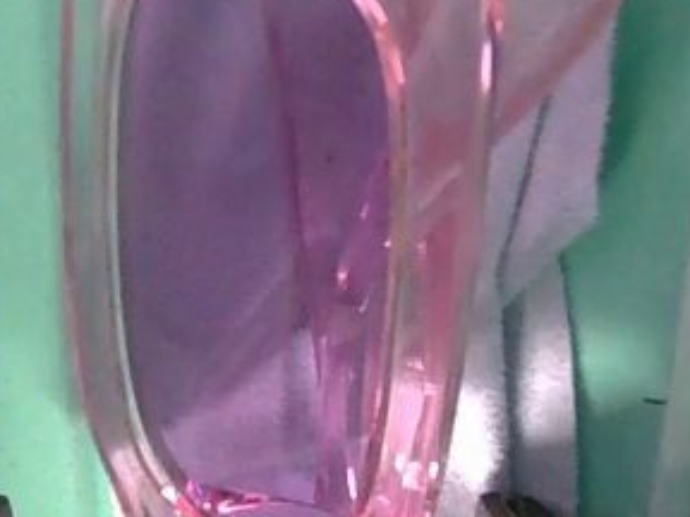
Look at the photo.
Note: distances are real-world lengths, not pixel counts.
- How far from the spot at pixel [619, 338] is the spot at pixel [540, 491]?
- ~0.017m
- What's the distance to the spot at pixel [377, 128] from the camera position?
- ~0.080m
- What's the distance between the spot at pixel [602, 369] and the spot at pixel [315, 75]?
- ~0.037m
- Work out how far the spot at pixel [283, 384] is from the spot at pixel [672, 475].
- ~0.036m
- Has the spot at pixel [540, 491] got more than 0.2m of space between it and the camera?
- No
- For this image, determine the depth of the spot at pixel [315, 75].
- ~0.081m
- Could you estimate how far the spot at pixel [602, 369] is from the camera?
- ~0.088m
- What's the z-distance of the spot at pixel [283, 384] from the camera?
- ~0.091m
